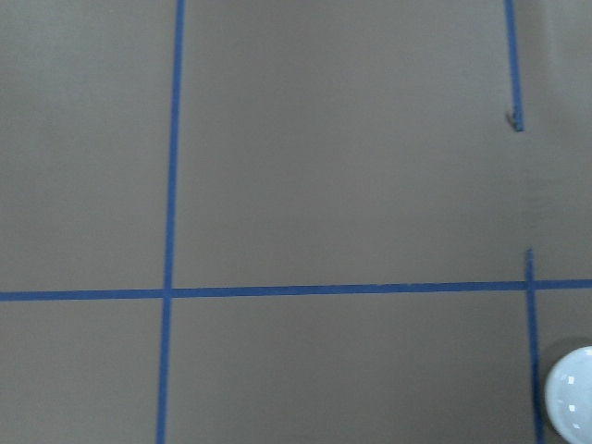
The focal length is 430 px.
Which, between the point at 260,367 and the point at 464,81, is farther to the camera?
the point at 464,81

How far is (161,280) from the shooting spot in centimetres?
48.4

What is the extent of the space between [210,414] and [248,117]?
1.104ft

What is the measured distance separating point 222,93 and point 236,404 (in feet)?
1.159

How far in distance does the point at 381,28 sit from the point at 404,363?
387mm

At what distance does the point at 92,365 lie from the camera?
47.4cm

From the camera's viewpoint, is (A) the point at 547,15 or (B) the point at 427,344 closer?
(B) the point at 427,344

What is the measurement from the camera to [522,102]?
49.4cm

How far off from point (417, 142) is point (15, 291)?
0.490 metres

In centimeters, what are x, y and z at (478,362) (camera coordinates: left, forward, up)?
(-19.4, 45.7, -14.7)

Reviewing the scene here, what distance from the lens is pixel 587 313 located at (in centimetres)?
45.9

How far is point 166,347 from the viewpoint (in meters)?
0.474

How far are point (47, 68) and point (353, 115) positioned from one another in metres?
0.375

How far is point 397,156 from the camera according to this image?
490mm

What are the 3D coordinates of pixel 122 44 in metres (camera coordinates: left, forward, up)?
(0.211, 0.522, 0.218)

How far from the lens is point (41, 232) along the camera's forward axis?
49.6 cm

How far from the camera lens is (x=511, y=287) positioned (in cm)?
46.6

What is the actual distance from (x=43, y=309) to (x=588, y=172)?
632mm

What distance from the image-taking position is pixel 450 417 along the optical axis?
1.478 ft

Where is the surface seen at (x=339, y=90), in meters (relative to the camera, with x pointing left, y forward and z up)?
(-0.051, 0.503, 0.157)

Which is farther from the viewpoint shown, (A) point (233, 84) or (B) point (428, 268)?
(A) point (233, 84)
